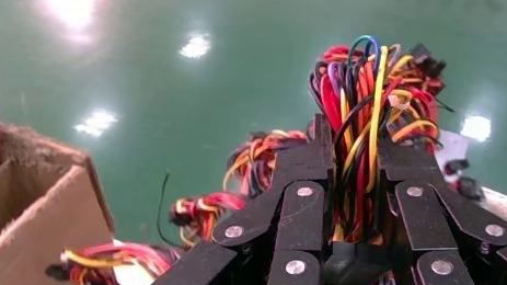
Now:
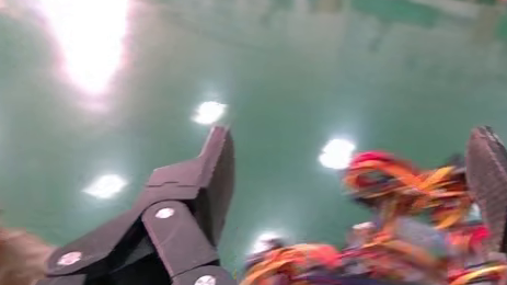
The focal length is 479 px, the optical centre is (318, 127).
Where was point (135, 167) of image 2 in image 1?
[126, 97]
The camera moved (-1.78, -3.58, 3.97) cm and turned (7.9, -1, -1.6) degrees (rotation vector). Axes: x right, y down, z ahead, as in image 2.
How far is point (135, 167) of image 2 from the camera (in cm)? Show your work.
In image 1: (126, 97)
Lens distortion: small
Corrected for the turn = (126, 97) rotated by (-7.9, 1, 1.6) degrees = (136, 158)
Disparity in y = 158 - 167 = -9 px, too small to triangulate
Depth: about 188.6 cm
